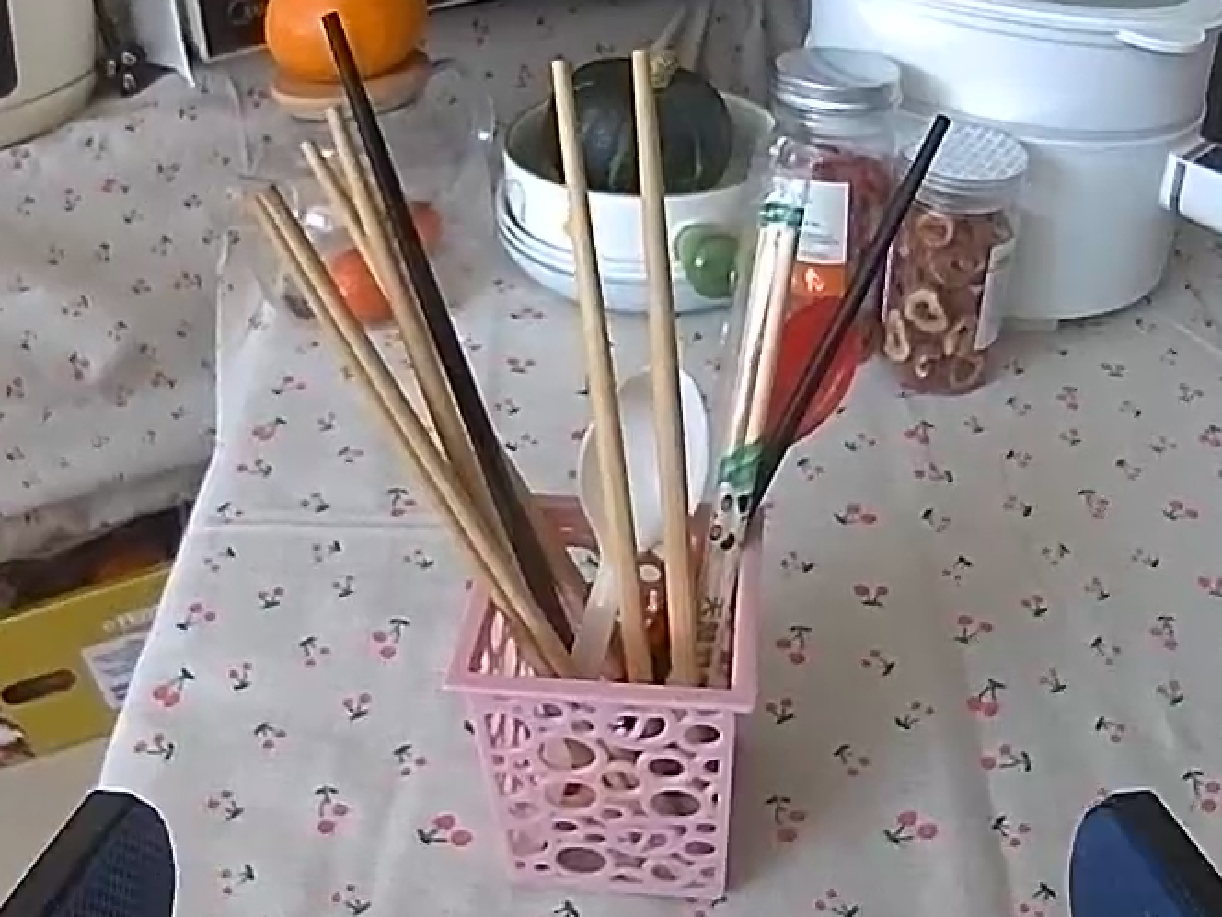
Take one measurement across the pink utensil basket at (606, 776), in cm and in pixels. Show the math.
Physical size ≈ 7.3 cm
Edge pixels: (470, 720), (748, 720)
Size in the image = 748 - 470 = 278 px
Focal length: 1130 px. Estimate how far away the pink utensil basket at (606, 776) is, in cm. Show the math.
Depth = focal length · physical size / size in the image = 1130 · 7.3 / 278 = 29.7 cm
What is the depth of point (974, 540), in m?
0.461
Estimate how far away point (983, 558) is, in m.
0.453
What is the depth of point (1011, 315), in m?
0.559
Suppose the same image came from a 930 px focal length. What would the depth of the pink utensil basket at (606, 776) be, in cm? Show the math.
Depth = focal length · physical size / size in the image = 930 · 7.3 / 278 = 24.4 cm
